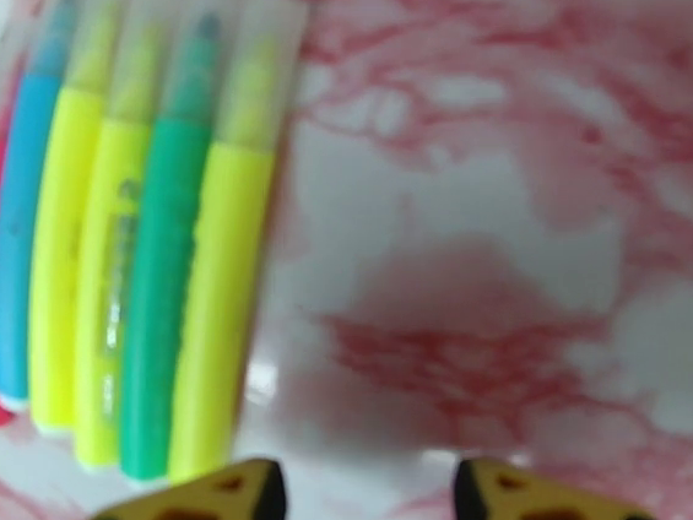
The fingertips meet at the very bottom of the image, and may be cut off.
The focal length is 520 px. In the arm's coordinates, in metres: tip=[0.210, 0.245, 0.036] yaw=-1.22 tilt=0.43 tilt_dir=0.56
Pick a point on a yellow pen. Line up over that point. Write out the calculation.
Yellow pen: at (239, 167)
Going straight down, the gripper lands at: (396, 425)
Offset right in the image ≈ -0.032 m
Offset up in the image ≈ 0.063 m
Image right, in the arm's axes = (cos(yaw), sin(yaw)) = (cos(-1.22), sin(-1.22)) = (0.344, -0.939)
Image up, in the arm's axes = (-sin(yaw), cos(yaw)) = (0.939, 0.344)
Move = offset right * image right + offset up * image up = -0.032 * (0.344, -0.939) + 0.063 * (0.939, 0.344) = (0.048, 0.052) m
Target = tip + move = (0.210, 0.245) + (0.048, 0.052) = (0.258, 0.297) m
Distance to move = sqrt(0.048^2 + 0.052^2) = 0.071 m
Lined up to begin with (within 0.02 m)? 0.071 >= 0.02, so no
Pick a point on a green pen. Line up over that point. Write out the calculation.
Green pen: at (211, 9)
Going straight down, the gripper lands at: (396, 425)
Offset right in the image ≈ -0.044 m
Offset up in the image ≈ 0.103 m
Image right, in the arm's axes = (cos(yaw), sin(yaw)) = (cos(-1.22), sin(-1.22)) = (0.344, -0.939)
Image up, in the arm's axes = (-sin(yaw), cos(yaw)) = (0.939, 0.344)
Move = offset right * image right + offset up * image up = -0.044 * (0.344, -0.939) + 0.103 * (0.939, 0.344) = (0.082, 0.077) m
Target = tip + move = (0.210, 0.245) + (0.082, 0.077) = (0.292, 0.322) m
Distance to move = sqrt(0.082^2 + 0.077^2) = 0.112 m
Lined up to begin with (within 0.02 m)? 0.112 >= 0.02, so no
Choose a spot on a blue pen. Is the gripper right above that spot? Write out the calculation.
Blue pen: at (41, 81)
Going straight down, the gripper lands at: (396, 425)
Offset right in the image ≈ -0.091 m
Offset up in the image ≈ 0.090 m
Image right, in the arm's axes = (cos(yaw), sin(yaw)) = (cos(-1.22), sin(-1.22)) = (0.344, -0.939)
Image up, in the arm's axes = (-sin(yaw), cos(yaw)) = (0.939, 0.344)
Move = offset right * image right + offset up * image up = -0.091 * (0.344, -0.939) + 0.090 * (0.939, 0.344) = (0.053, 0.116) m
Target = tip + move = (0.210, 0.245) + (0.053, 0.116) = (0.263, 0.361) m
Distance to move = sqrt(0.053^2 + 0.116^2) = 0.128 m
Lined up (within 0.02 m)? 0.128 >= 0.02, so no
